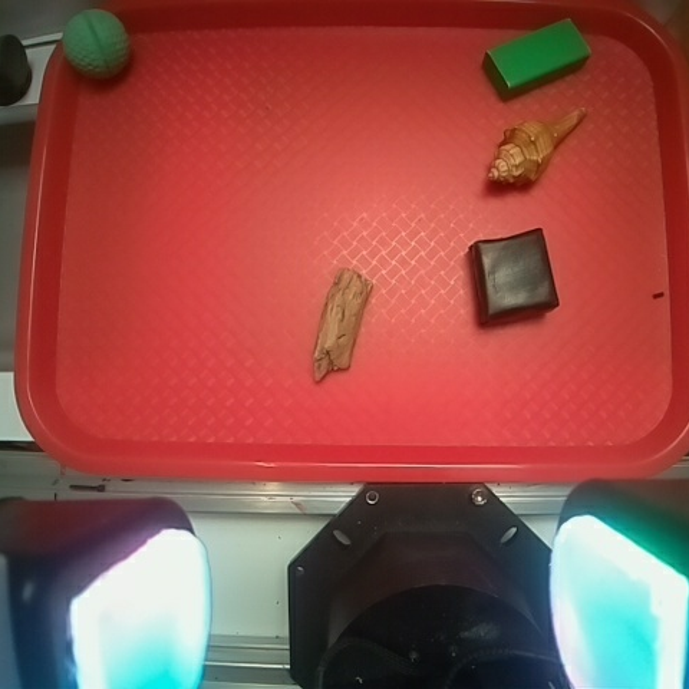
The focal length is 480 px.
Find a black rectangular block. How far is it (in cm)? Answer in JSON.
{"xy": [513, 277], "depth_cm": 25.1}
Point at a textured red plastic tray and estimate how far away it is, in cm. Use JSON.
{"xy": [359, 416], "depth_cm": 26.8}
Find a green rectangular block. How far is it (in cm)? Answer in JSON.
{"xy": [537, 58], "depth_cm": 26.6}
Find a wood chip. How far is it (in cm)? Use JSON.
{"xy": [340, 325], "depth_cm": 25.8}
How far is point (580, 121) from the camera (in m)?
0.274
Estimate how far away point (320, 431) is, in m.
0.268
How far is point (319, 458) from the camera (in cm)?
25.7
